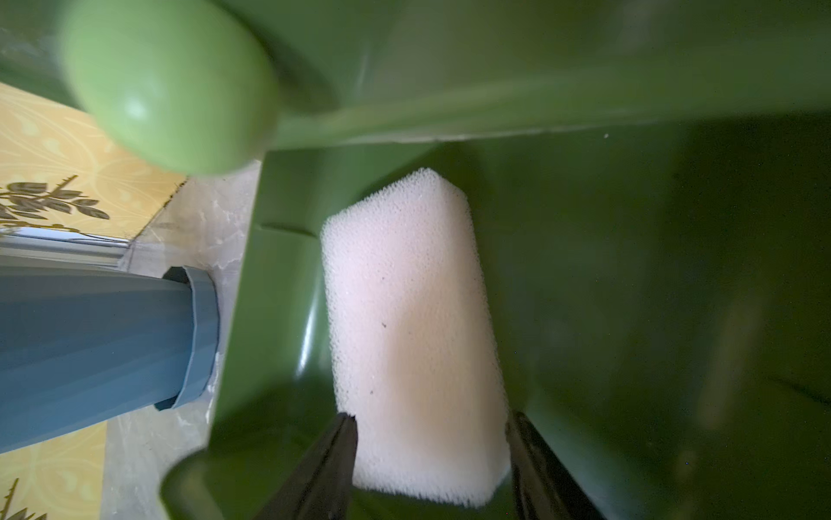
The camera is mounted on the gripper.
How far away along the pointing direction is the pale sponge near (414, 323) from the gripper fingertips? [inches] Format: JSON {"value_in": 1.4}
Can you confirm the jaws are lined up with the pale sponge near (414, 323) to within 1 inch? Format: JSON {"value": true}
